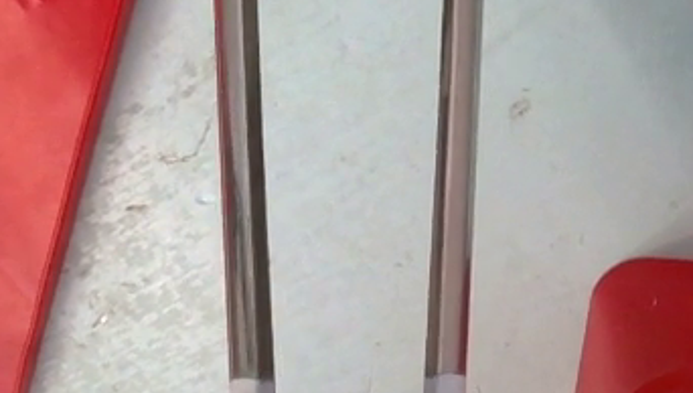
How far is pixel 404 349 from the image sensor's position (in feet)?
0.807

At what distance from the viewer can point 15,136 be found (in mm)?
230

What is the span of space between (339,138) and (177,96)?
0.042 metres

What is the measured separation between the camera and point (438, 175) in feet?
0.705

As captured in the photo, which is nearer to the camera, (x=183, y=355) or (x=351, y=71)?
(x=351, y=71)

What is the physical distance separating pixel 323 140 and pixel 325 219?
0.86 inches

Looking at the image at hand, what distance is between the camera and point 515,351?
0.242 meters

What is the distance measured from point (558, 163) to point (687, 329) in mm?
52

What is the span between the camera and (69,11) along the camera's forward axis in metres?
0.216

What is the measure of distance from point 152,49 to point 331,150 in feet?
0.164

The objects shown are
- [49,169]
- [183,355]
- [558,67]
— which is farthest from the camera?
[183,355]

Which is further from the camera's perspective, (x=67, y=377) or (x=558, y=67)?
(x=67, y=377)

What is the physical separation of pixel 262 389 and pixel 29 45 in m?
0.134

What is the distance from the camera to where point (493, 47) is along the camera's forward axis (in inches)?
8.31

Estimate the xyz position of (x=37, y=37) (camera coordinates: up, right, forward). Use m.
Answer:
(0.038, -0.075, 0.219)

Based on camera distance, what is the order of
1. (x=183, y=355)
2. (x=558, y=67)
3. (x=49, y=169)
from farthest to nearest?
(x=183, y=355), (x=49, y=169), (x=558, y=67)

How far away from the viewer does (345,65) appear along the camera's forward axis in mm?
217

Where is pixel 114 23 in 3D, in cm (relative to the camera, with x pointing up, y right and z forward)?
(4.0, -5.5, 21.3)

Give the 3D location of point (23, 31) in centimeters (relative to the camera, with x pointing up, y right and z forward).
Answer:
(3.9, -7.9, 21.9)

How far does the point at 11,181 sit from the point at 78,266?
30 millimetres

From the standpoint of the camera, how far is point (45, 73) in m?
0.223

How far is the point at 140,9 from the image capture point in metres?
0.217
